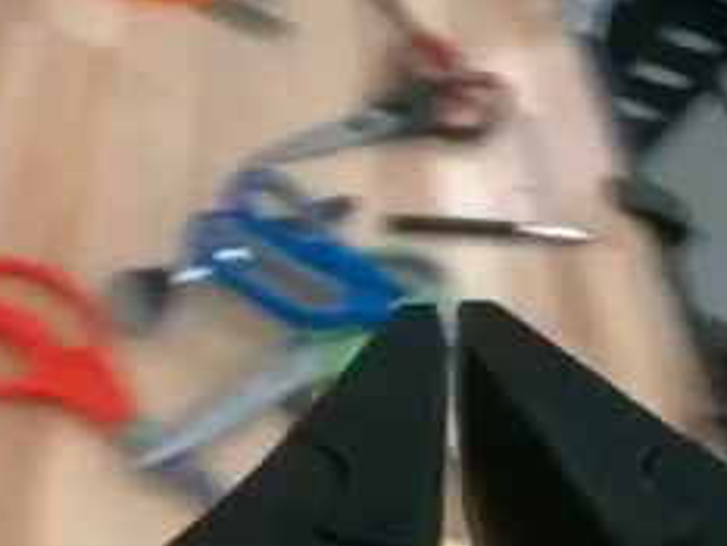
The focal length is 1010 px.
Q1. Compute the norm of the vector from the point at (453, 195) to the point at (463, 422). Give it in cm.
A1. about 44.3 cm

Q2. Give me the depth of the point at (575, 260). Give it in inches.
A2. about 21.5 in

